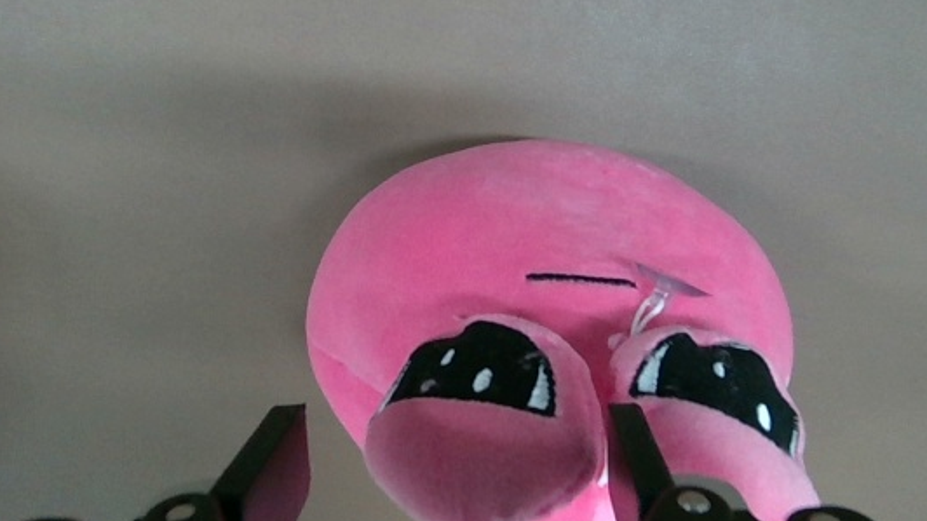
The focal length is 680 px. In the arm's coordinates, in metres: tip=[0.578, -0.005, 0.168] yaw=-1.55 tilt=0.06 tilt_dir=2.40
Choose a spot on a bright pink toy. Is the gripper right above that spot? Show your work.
Bright pink toy: pixel (518, 286)
Where the gripper would land: (456, 429)
Gap right in the picture ≈ 0.015 m
Gap up in the picture ≈ 0.021 m
Picture right, in the arm's axes = (cos(yaw), sin(yaw)) = (cos(-1.55), sin(-1.55)) = (0.021, -1.000)
Picture up, in the arm's axes = (-sin(yaw), cos(yaw)) = (1.000, 0.021)
Move = gap right · picture right + gap up · picture up = 0.015 · (0.021, -1.000) + 0.021 · (1.000, 0.021) = (0.021, -0.015) m
Goal = tip + move = (0.578, -0.005) + (0.021, -0.015) = (0.599, -0.020) m
Length of the move = √(0.021² + (-0.015)²) = 0.026 m
Lined up (within 0.02 m)? 0.026 ≥ 0.02, so no
